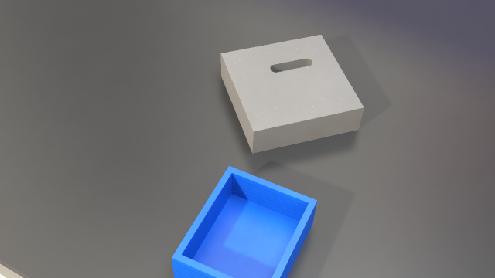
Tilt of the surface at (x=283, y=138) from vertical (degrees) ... 0
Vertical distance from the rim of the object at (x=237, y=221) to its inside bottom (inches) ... 1.2
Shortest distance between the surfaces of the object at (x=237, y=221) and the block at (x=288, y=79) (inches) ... 1.9
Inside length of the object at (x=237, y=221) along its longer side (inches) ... 3.4
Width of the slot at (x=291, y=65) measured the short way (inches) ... 0.4
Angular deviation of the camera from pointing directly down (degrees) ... 40
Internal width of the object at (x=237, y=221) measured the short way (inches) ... 2.7
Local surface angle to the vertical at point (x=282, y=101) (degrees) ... 90
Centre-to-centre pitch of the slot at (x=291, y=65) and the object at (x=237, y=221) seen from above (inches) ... 7.6
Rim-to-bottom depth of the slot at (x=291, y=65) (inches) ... 0.4
